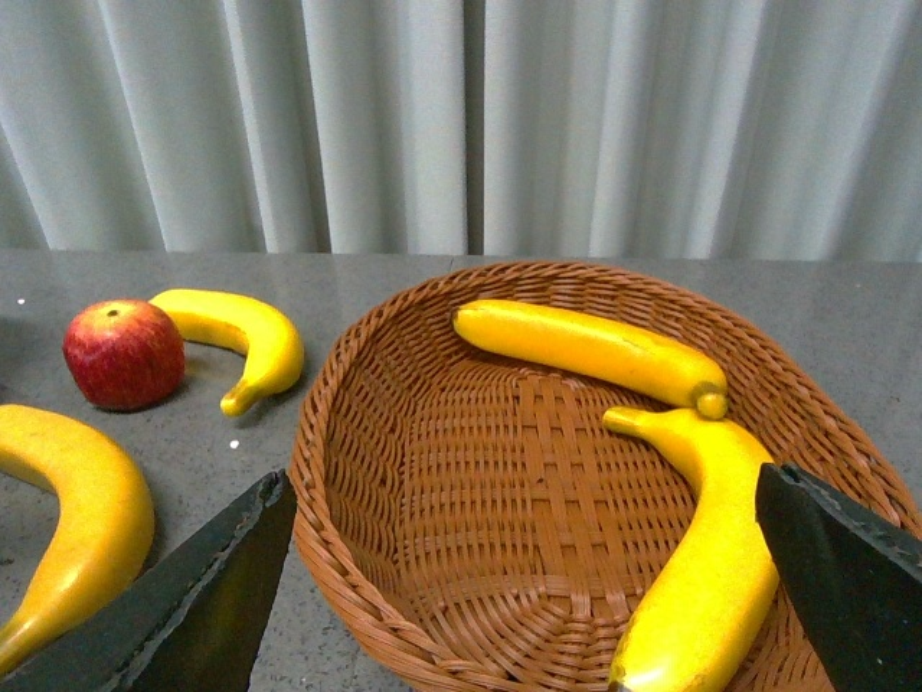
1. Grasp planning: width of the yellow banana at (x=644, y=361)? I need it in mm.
It measures about 37 mm.
